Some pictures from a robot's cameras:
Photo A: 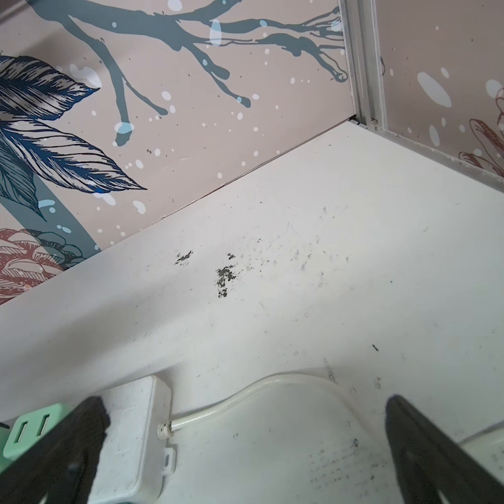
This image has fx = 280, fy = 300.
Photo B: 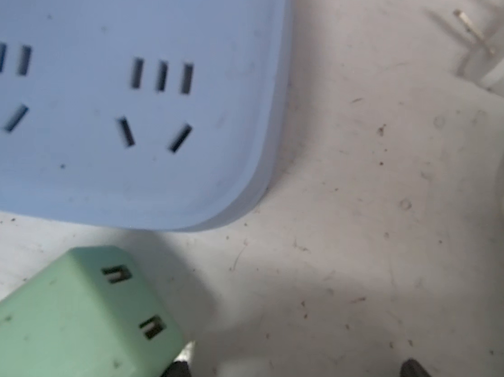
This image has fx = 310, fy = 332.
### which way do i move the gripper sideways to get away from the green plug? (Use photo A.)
Right.

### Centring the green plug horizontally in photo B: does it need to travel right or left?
Right.

